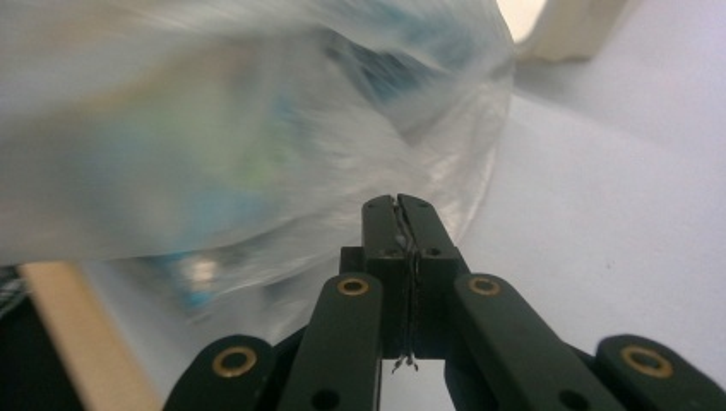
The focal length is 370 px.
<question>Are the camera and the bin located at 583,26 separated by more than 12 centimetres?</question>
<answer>Yes.</answer>
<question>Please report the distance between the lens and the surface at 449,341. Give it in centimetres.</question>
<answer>7.4 centimetres.</answer>
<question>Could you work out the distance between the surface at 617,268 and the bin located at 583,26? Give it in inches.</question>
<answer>5.3 inches.</answer>
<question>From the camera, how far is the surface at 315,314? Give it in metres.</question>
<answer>0.064 metres.</answer>
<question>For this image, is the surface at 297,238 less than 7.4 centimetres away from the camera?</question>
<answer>No.</answer>
